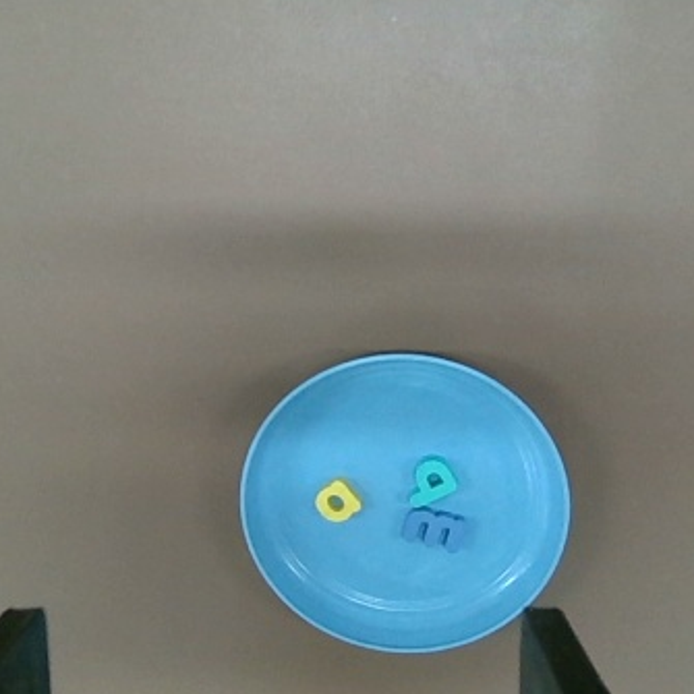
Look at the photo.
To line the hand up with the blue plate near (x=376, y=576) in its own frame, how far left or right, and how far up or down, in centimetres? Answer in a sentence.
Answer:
Shift 3.4 centimetres right and 13.0 centimetres down.
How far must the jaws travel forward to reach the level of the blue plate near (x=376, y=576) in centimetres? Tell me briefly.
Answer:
Looks like 33.7 centimetres.
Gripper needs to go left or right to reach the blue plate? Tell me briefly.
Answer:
Right.
